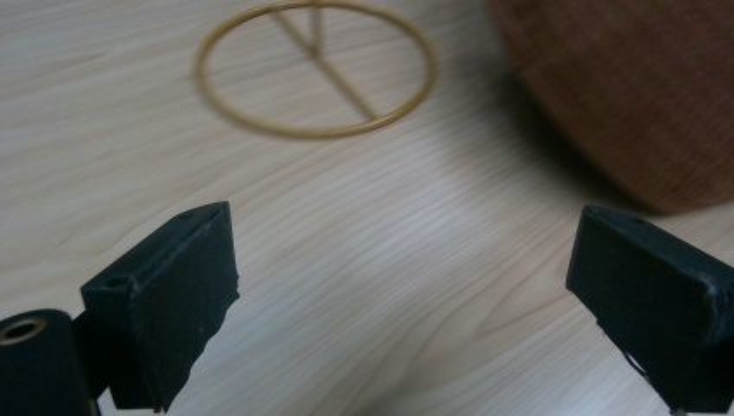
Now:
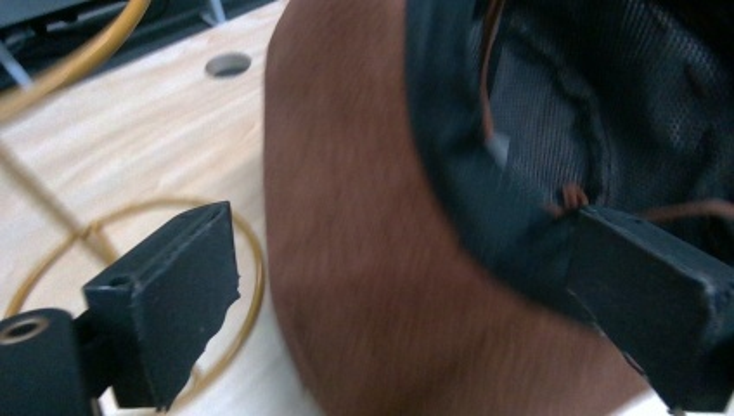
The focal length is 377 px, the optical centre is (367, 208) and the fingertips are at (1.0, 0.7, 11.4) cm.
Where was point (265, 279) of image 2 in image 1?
[436, 75]
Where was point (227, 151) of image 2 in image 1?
out of view
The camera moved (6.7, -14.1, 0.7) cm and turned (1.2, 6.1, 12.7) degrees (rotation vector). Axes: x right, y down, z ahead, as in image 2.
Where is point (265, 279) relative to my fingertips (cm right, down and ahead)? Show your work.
Same point in image 1: (436, 75)
Lens distortion: small
With the camera's turn undone = (436, 75) rotated by (-1.2, -6.1, -12.7) degrees = (366, 78)
Disparity in y = 78 - 279 = -201 px
Pixels from centre = 78 - 208 = -130 px
Depth = (focal length · move down - pixels from centre · move ahead) / disparity = (377 · (-14.1) - (-130) · 0.7) / (-201) = (-5315.7 - (-91)) / (-201) = -5224.7 / (-201) = 26.0 cm
Right of the camera = (x - centre x) · depth / focal length = (265 - 367) · 26.0 / 377 = -7.0 cm
Down from the camera = (y - centre y) · depth / focal length = (279 - 208) · 26.0 / 377 = 4.9 cm
From the fingertips = (right, down, depth) - fingertips = (-7.0, 4.9, 26.0) - (1.0, 0.7, 11.4) = (-8.0, 4.2, 14.6) cm
Would closing now pinch that exact spot? no
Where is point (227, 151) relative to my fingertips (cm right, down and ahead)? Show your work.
Same point in image 1: out of view, so can't triangulate
Depth ≈ 33.4 cm
Right of the camera = (x - centre x) · depth / focal length = (227 - 367) · 33.4 / 377 = -12.4 cm
Down from the camera = (y - centre y) · depth / focal length = (151 - 208) · 33.4 / 377 = -5.0 cm
From the fingertips = (right, down, depth) - fingertips = (-12.4, -5.0, 33.4) - (1.0, 0.7, 11.4) = (-13.4, -5.7, 22.0) cm
Would closing now pinch that exact spot? no
